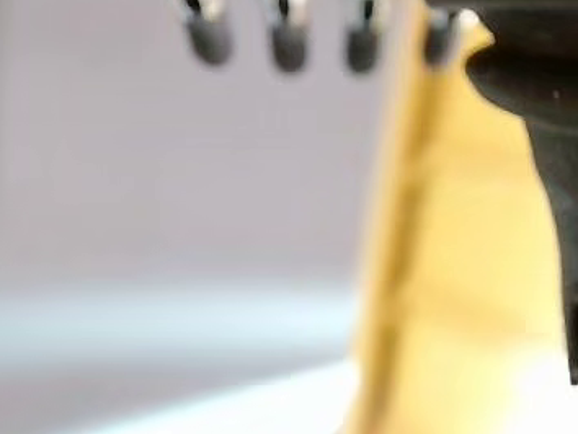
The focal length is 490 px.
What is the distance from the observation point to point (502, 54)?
0.079m

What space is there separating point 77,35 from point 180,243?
1.090 ft

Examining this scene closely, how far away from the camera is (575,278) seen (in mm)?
126

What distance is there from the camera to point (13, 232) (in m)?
0.661

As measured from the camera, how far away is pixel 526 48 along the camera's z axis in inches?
2.92

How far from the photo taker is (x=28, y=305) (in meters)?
0.696

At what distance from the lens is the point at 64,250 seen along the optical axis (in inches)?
27.50

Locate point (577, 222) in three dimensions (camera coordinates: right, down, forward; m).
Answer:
(0.056, 0.001, 0.094)

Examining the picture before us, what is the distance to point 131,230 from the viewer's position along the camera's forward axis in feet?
2.404

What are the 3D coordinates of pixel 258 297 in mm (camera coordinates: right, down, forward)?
(-49, 138, 872)

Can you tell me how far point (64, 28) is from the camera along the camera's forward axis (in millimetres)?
620

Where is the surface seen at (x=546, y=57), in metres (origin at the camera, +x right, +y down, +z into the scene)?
(0.040, -0.024, 0.072)

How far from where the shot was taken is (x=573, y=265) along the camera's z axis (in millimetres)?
109

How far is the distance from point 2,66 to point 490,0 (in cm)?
67.1
